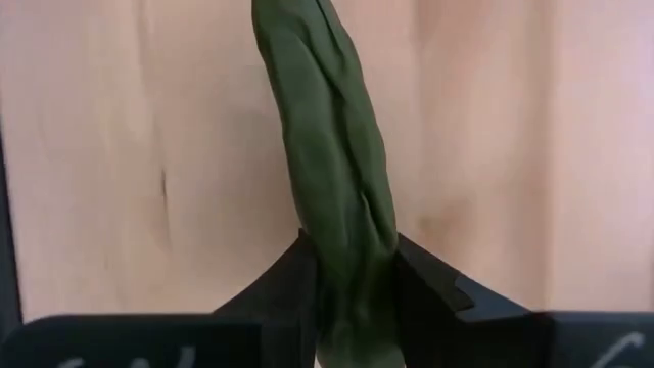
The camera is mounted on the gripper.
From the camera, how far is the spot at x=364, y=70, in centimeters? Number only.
11.9

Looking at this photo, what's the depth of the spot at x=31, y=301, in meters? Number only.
0.121

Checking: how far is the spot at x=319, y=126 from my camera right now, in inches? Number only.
3.4

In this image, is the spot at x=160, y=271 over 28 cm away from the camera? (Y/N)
N

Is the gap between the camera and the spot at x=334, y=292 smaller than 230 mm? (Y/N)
Y

